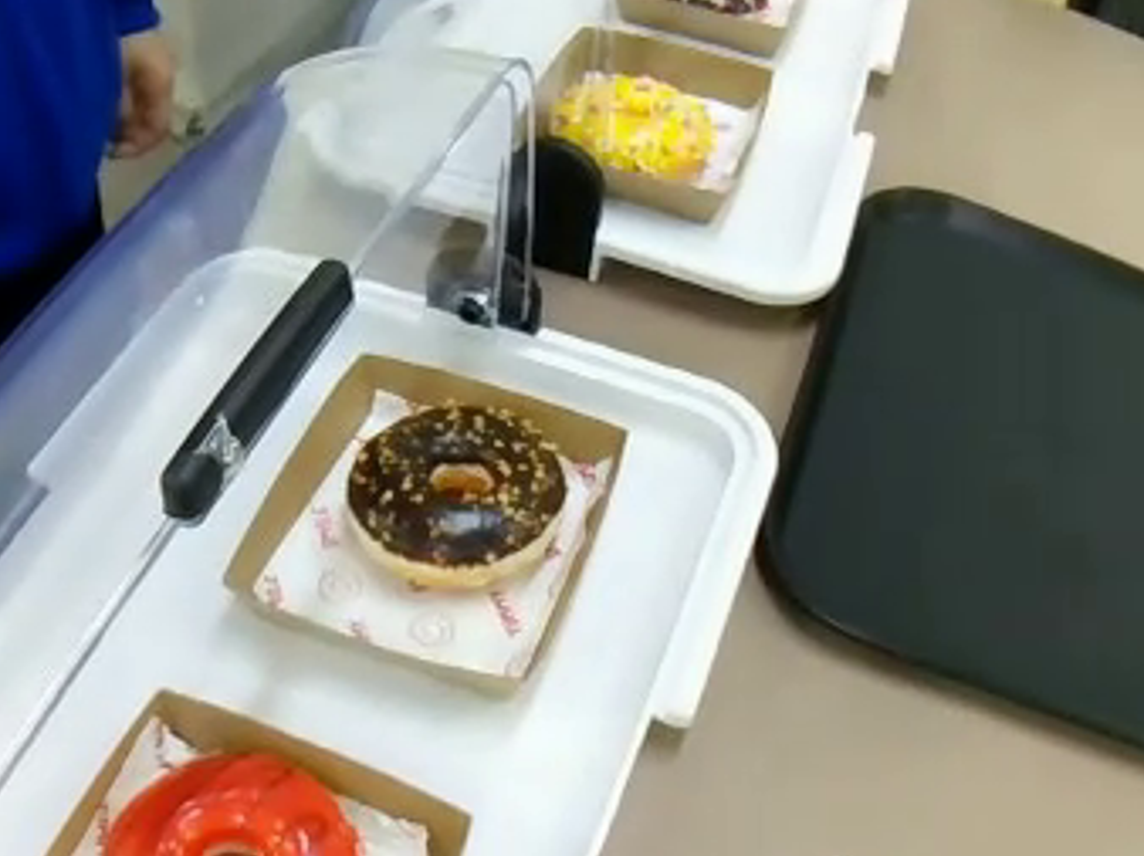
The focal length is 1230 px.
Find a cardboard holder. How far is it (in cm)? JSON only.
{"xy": [583, 438], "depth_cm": 54.9}
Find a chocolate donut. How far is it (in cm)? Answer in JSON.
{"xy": [455, 488], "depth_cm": 51.9}
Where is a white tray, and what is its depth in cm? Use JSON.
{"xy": [773, 252], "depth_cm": 65.1}
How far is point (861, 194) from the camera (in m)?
0.70
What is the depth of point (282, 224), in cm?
38.4
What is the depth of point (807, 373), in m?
0.60
